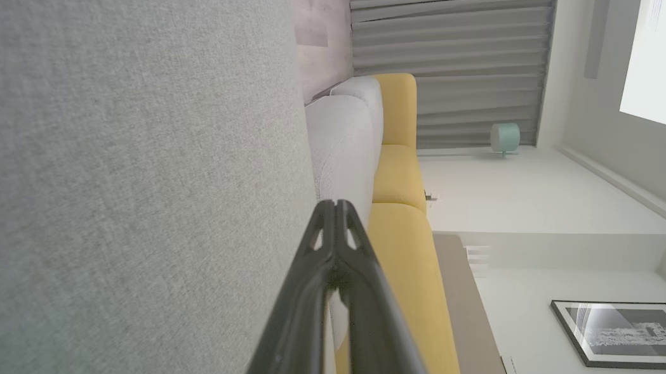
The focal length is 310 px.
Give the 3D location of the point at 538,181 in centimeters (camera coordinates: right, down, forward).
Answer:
(172.7, -4.6, 257.7)

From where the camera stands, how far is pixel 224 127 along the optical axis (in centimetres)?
20.6

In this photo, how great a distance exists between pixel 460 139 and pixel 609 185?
148.7 cm

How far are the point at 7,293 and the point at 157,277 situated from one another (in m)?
0.060

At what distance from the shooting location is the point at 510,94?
3.285 metres

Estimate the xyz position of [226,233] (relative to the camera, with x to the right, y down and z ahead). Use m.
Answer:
(-0.070, 0.031, 0.203)

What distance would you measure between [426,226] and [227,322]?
1.472m

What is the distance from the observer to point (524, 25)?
9.855ft

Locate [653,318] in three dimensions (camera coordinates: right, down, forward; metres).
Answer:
(1.621, 0.668, 1.472)

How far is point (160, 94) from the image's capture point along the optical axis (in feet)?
0.503

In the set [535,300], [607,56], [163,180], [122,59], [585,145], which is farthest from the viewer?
[585,145]

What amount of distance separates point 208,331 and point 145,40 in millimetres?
163

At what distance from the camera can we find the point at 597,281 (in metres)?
1.805

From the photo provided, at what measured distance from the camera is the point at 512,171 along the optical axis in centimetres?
280.7

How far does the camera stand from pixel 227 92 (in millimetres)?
212

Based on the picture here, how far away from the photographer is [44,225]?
0.103 m

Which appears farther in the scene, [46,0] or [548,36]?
[548,36]

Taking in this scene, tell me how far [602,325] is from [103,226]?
209.4 cm

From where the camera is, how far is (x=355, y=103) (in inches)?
54.66

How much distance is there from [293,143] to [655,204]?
275.9 centimetres

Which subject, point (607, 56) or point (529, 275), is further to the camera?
point (607, 56)

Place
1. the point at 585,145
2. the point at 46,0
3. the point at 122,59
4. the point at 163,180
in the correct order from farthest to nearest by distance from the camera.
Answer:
the point at 585,145, the point at 163,180, the point at 122,59, the point at 46,0

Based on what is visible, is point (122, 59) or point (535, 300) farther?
point (535, 300)
